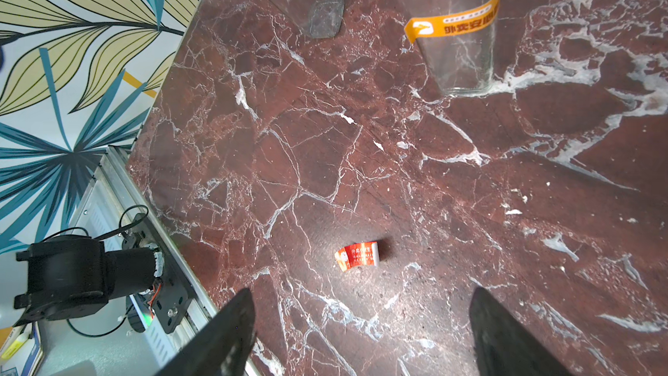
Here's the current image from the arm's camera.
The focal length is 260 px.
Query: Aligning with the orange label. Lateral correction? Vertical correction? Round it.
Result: Right 2 in / up 3 in
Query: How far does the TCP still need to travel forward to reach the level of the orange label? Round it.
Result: Roughly 4 in
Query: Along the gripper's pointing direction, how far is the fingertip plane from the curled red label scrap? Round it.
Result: Roughly 6 in
